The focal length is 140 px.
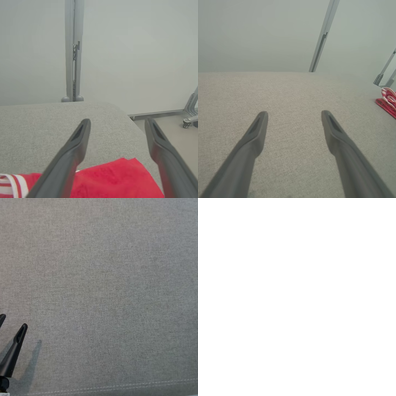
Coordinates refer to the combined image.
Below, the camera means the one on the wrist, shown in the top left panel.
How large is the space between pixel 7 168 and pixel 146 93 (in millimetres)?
872

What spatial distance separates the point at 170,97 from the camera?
1032 millimetres

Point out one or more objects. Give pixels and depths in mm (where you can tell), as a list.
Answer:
- desk (8,129): 257 mm
- folded garment (110,179)
- metal post (73,49): 648 mm

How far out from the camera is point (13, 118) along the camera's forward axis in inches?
11.20

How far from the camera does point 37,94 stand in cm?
69.9

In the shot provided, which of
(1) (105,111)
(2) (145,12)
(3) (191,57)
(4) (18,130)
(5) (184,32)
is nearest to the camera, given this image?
(4) (18,130)

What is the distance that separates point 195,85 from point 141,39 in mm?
706

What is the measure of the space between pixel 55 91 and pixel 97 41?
321 millimetres

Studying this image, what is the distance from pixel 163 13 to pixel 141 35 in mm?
156

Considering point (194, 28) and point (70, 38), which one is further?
point (194, 28)

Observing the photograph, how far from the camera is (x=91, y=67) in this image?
0.709 m

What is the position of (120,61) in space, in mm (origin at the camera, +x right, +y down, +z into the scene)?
(115, -199, 741)

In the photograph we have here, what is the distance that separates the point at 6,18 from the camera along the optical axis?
0.522 metres

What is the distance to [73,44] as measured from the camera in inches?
24.97

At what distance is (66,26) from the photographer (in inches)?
23.27

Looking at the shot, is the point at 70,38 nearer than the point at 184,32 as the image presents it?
Yes

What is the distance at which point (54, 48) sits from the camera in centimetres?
62.0

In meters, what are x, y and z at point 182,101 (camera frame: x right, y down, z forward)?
(0.738, 0.023, 1.123)
